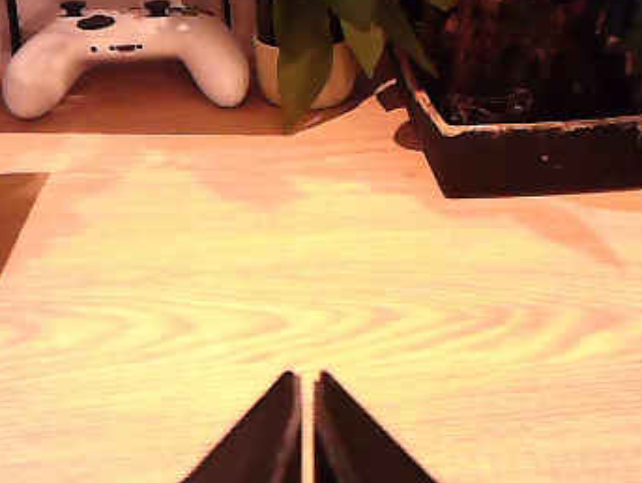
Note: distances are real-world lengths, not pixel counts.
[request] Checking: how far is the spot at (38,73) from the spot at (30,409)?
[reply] Best guess: 0.284 m.
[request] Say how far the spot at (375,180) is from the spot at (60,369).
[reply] I get 0.205 m.
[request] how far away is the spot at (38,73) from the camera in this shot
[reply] Approximately 0.539 m.
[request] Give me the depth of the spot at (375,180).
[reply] Around 0.470 m.
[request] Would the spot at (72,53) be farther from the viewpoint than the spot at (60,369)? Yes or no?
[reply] yes
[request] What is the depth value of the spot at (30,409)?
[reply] 0.324 m, roughly.
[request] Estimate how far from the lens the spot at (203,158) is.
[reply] It's about 0.496 m away.
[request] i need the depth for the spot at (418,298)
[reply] Approximately 0.379 m.
